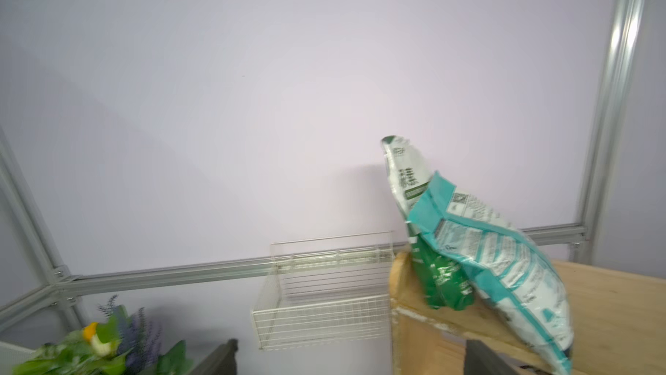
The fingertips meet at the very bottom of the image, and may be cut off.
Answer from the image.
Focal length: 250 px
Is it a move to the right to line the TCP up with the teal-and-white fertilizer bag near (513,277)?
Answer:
yes
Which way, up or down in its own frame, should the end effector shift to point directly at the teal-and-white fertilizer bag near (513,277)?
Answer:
down
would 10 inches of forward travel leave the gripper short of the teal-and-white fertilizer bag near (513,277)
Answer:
no
